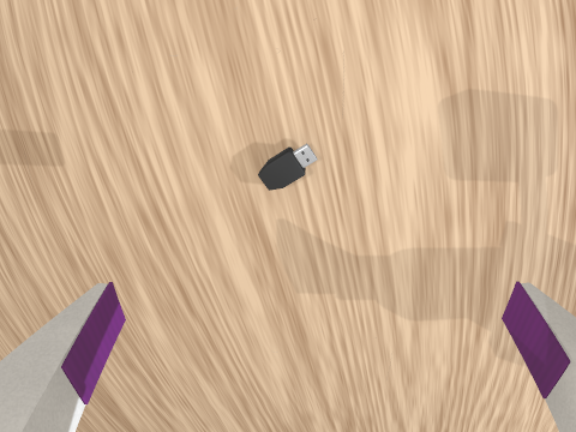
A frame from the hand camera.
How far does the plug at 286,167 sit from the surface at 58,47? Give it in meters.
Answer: 0.121
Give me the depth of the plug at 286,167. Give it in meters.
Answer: 0.154
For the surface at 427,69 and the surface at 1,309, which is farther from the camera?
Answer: surface at 1,309
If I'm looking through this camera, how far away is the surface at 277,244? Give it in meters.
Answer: 0.180
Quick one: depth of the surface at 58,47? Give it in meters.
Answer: 0.142
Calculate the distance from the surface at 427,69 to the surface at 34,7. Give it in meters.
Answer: 0.181
